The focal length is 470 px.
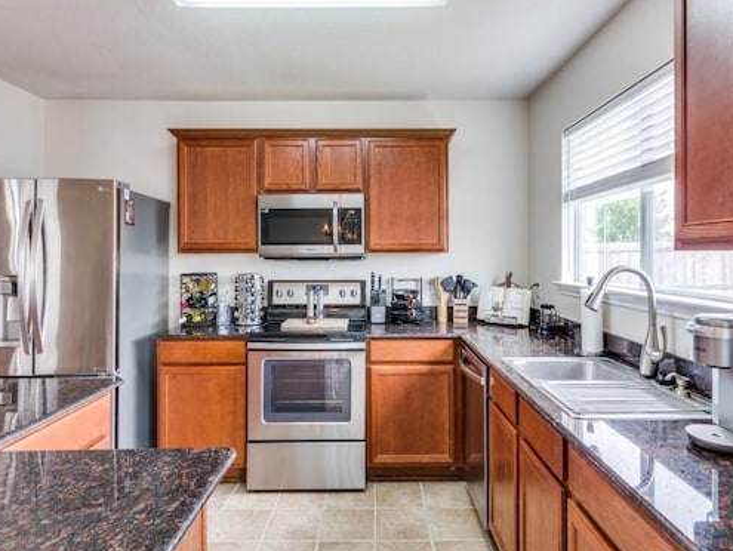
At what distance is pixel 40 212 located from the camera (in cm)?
258

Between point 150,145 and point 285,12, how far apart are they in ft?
6.01

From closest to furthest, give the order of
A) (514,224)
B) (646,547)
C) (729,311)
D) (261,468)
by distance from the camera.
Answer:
(646,547) < (729,311) < (261,468) < (514,224)

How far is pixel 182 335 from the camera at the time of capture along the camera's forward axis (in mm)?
2948

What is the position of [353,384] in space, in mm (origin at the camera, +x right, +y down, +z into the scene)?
(-75, 639, 2842)

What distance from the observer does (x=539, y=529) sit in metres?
1.60

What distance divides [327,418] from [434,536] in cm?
86

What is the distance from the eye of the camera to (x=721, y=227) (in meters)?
1.15

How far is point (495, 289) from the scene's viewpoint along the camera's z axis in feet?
10.7

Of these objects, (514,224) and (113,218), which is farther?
(514,224)

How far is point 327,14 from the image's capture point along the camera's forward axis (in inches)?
82.5

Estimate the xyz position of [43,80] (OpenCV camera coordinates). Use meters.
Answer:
(-2.09, -1.27, 3.06)

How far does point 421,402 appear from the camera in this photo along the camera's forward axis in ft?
9.47

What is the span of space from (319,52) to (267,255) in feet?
4.43

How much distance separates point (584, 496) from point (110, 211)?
8.38 ft

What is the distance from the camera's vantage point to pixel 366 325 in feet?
10.8

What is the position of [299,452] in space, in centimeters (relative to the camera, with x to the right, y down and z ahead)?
(-39, 103, 285)

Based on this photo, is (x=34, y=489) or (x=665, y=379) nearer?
(x=34, y=489)

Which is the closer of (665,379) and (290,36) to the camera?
(665,379)

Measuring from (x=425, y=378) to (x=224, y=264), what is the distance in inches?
65.8

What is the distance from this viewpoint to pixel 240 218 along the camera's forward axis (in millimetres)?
3231

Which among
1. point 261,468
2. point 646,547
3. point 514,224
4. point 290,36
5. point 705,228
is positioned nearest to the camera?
point 646,547

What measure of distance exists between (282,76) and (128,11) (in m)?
0.97
